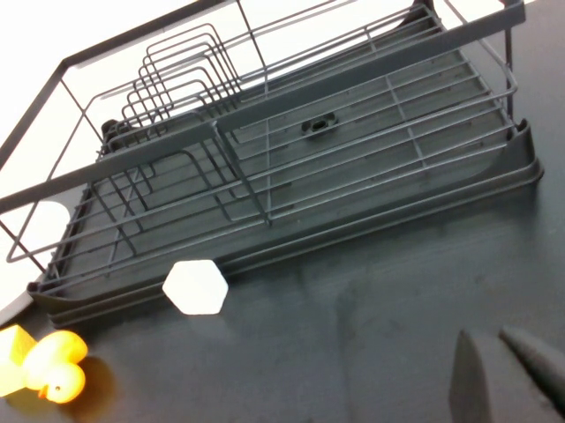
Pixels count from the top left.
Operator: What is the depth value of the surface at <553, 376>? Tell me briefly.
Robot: Depth: 9.4 cm.
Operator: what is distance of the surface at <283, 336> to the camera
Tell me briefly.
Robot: It's 37.0 cm away.
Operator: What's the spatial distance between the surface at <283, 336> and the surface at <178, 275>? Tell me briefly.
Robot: That's roughly 10.0 cm.
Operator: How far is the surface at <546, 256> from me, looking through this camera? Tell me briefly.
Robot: I'd estimate 34.2 cm.
